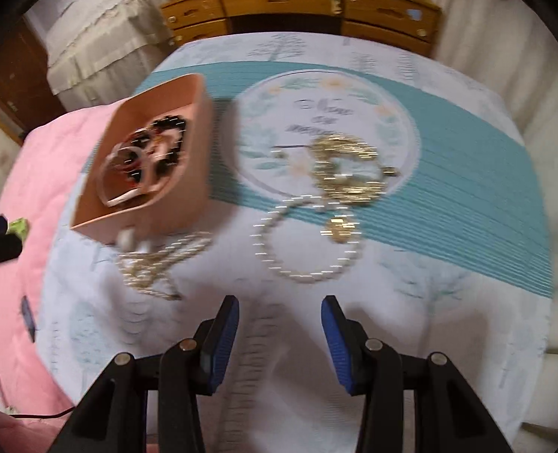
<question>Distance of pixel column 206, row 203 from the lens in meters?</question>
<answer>0.188 m.</answer>
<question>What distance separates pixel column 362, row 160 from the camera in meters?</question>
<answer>0.187 m.</answer>
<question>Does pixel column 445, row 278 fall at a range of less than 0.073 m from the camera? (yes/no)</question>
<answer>No.</answer>
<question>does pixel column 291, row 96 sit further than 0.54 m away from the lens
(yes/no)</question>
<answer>No.</answer>
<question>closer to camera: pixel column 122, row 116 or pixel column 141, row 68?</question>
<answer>Pixel column 122, row 116.</answer>
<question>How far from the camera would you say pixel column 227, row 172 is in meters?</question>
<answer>0.198 m.</answer>
